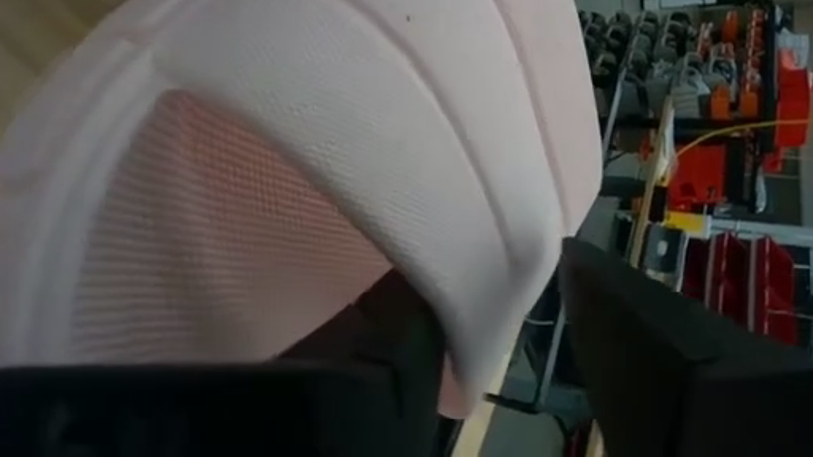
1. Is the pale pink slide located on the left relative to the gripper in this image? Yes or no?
yes
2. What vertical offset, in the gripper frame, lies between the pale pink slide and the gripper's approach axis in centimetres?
up by 3.5 centimeters
